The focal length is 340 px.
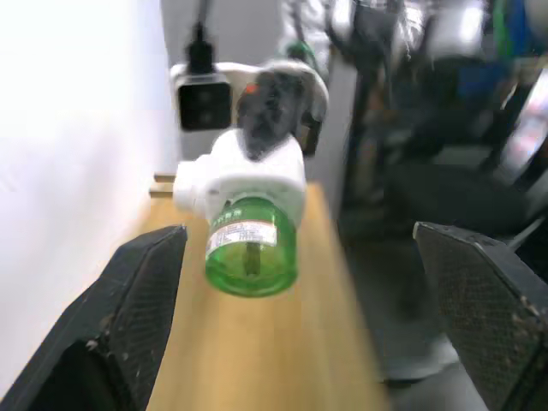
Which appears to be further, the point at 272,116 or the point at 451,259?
the point at 272,116

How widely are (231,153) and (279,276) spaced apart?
6.8cm

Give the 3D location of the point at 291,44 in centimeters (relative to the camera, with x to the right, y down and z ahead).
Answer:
(1.6, -14.3, 30.1)

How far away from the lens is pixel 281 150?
17.9 centimetres

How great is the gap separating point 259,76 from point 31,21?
260 millimetres

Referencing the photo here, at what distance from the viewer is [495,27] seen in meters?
0.27

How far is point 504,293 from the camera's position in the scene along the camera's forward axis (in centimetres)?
6.5

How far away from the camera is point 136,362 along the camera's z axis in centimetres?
6.5

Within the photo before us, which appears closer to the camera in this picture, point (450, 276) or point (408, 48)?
point (450, 276)

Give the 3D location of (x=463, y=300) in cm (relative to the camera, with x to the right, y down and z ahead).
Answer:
(4.5, 2.2, 7.8)

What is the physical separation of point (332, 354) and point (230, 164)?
25.2cm

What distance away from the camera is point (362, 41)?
316mm

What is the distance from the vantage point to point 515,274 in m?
0.07

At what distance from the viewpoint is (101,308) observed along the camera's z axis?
0.06 m

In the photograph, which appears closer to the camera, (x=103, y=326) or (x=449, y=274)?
(x=103, y=326)

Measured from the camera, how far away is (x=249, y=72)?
0.866ft

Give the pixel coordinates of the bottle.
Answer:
[251, 249]

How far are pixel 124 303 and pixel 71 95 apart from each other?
1.351 ft
